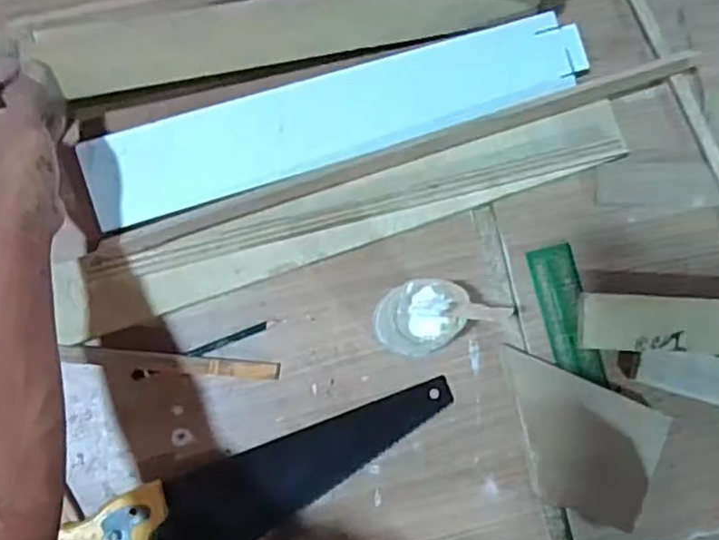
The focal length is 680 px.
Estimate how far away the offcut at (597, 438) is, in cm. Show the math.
Endpoints: (502, 354), (670, 428)
Actual size ≈ 16.9 cm
Size in pixels = √((670 - 502)² + (428 - 354)²) = 184 px
Depth = focal length × actual size / size in pixels = 680 × 16.9 / 184 = 62.5 cm
